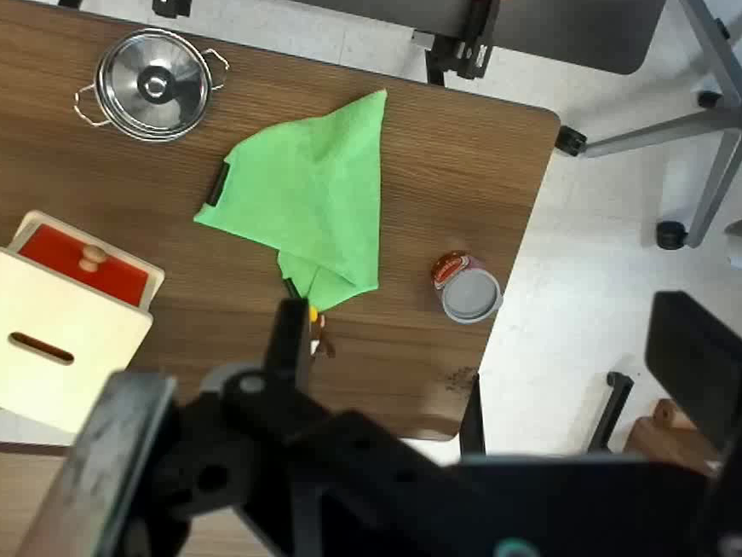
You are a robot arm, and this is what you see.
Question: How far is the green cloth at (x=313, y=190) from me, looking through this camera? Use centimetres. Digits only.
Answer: 62.3

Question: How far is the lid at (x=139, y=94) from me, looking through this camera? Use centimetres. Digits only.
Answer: 56.0

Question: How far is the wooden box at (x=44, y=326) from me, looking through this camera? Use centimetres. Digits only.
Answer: 56.2

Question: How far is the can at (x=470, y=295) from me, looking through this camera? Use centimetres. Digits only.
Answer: 68.7

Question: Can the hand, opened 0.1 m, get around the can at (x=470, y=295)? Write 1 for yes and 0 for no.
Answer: 1

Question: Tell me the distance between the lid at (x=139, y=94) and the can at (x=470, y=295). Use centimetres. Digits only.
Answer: 38.9

